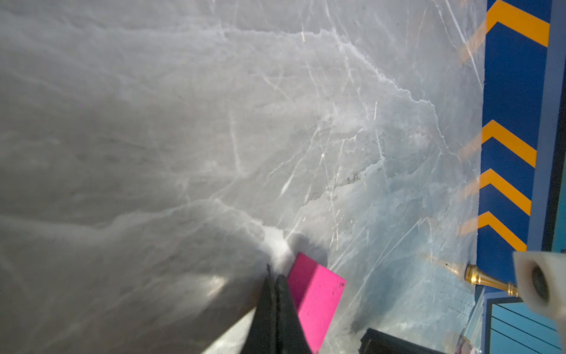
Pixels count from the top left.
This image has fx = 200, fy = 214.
(1) Could you tell me the side and height adjustment to line the gripper up with the pink block seen at (315, 294)? (Unit: cm)
Solution: right by 1.9, then down by 0.7
(2) whats the distance gripper tips -> the brass knob seen at (478, 277)
(Unit: cm)
Solution: 40.4
(3) How far from the camera would you say the pink block seen at (315, 294) is? (Unit: cm)
Solution: 10.0
